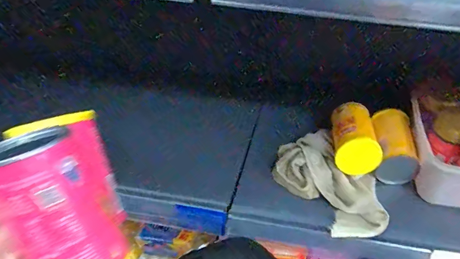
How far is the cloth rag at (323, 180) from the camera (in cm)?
55.1
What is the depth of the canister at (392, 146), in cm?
58.3
